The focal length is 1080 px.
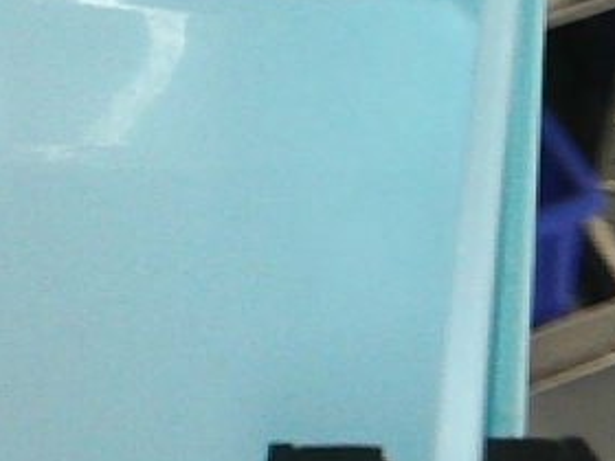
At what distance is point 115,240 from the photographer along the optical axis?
22.7 cm

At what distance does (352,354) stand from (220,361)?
0.082ft

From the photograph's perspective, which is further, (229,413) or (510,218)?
(229,413)

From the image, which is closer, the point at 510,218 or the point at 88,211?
the point at 510,218

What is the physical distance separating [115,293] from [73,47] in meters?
0.053

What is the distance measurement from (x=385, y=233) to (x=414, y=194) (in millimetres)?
12

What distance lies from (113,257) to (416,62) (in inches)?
3.11

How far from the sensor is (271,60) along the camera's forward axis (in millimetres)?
238

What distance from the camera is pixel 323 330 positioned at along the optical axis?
0.216 m

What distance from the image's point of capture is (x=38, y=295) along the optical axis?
22.5cm

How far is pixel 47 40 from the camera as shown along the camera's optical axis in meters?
0.237

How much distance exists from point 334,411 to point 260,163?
62 millimetres

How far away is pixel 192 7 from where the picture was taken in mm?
239

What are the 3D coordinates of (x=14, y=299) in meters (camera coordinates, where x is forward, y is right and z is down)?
(0.228, -0.059, 0.014)

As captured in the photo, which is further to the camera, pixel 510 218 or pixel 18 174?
pixel 18 174

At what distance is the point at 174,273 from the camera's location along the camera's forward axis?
21.9 centimetres

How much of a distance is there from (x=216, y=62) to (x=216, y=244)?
0.044 metres

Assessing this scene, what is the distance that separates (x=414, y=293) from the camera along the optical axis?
0.737 ft

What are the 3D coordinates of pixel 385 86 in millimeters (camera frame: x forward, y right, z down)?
(243, 17, -32)

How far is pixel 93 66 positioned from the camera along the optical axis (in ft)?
0.757

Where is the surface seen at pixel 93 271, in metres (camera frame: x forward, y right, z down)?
(0.225, -0.043, 0.008)
